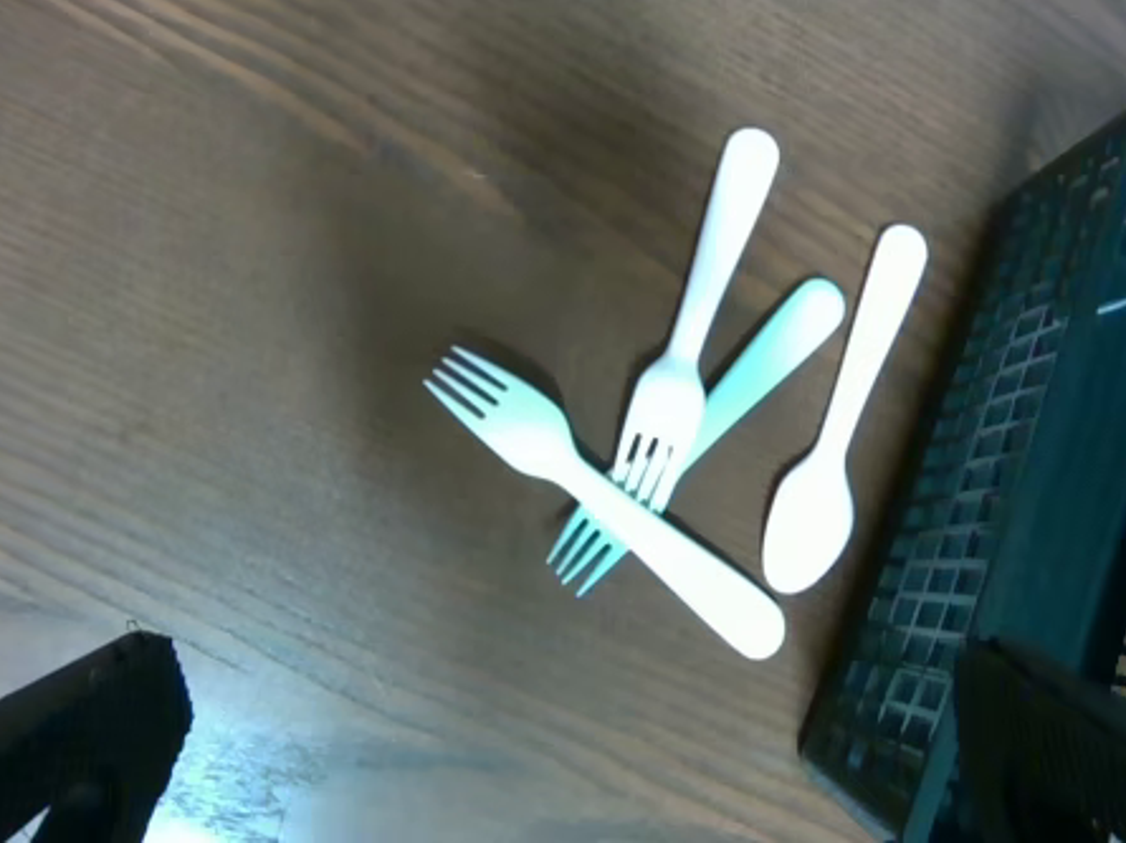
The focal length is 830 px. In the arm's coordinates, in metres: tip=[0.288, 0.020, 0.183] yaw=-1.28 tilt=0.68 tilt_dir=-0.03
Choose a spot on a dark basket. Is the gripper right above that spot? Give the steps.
Dark basket: pixel (1119, 527)
Where the gripper would land: (415, 586)
Gap right in the image ≈ 0.288 m
Gap up in the image ≈ 0.023 m
Image right, in the arm's axes = (cos(yaw), sin(yaw)) = (cos(-1.28), sin(-1.28)) = (0.287, -0.958)
Image up, in the arm's axes = (-sin(yaw), cos(yaw)) = (0.958, 0.287)
Move = gap right × image right + gap up × image up = 0.288 × (0.287, -0.958) + 0.023 × (0.958, 0.287) = (0.105, -0.269) m
Target = tip + move = (0.288, 0.020) + (0.105, -0.269) = (0.393, -0.249) m
Length of the move = √(0.105² + (-0.269)²) = 0.289 m
Lined up (within 0.02 m)? 0.289 ≥ 0.02, so no
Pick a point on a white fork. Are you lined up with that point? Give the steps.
White fork: pixel (669, 396)
Where the gripper would land: (415, 586)
Gap right in the image ≈ 0.087 m
Gap up in the image ≈ 0.068 m
Image right, in the arm's axes = (cos(yaw), sin(yaw)) = (cos(-1.28), sin(-1.28)) = (0.287, -0.958)
Image up, in the arm's axes = (-sin(yaw), cos(yaw)) = (0.958, 0.287)
Move = gap right × image right + gap up × image up = 0.087 × (0.287, -0.958) + 0.068 × (0.958, 0.287) = (0.090, -0.064) m
Target = tip + move = (0.288, 0.020) + (0.090, -0.064) = (0.378, -0.044) m
Length of the move = √(0.090² + (-0.064)²) = 0.110 m
Lined up (within 0.02 m)? 0.110 ≥ 0.02, so no
